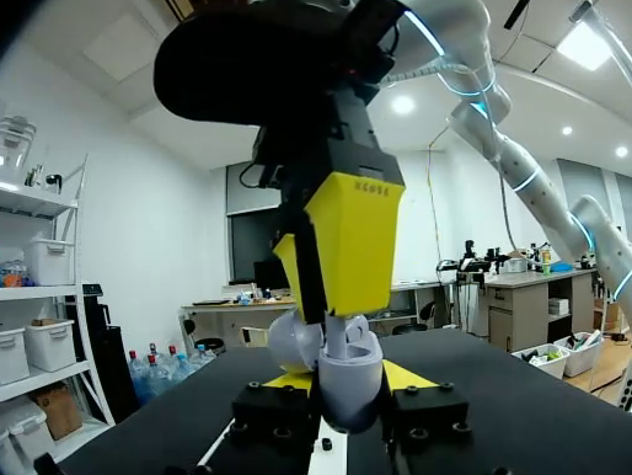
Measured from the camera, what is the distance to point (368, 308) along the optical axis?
7.1 centimetres

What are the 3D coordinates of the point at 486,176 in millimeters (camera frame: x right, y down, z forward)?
(2095, -830, 2685)

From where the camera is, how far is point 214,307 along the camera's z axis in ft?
7.502

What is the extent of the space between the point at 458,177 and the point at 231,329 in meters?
3.287

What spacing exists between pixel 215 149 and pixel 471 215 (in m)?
3.073

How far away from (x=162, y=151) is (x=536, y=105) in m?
3.956

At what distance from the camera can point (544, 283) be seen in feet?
4.305

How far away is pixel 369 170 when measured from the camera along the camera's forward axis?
2.81 inches

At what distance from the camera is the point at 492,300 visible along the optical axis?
1.625 m

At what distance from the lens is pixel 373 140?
0.078 m

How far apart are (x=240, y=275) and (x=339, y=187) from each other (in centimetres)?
334.8

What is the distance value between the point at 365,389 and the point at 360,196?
0.205 feet

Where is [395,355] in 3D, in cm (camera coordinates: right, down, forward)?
(17.0, 25.5, 50.4)

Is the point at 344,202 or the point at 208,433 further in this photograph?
the point at 208,433

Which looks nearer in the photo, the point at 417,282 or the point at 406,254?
the point at 417,282

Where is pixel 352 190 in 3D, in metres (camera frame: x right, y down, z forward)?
(0.009, -0.013, 0.068)

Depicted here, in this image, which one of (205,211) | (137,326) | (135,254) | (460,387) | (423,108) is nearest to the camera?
(460,387)

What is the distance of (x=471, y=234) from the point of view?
2603 mm

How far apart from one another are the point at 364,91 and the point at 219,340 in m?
2.506

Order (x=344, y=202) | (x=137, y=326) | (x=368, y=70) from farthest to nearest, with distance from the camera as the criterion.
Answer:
(x=137, y=326), (x=368, y=70), (x=344, y=202)

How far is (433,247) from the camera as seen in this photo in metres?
2.785

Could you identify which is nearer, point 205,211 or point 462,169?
point 462,169

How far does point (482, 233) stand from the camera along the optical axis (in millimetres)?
2608
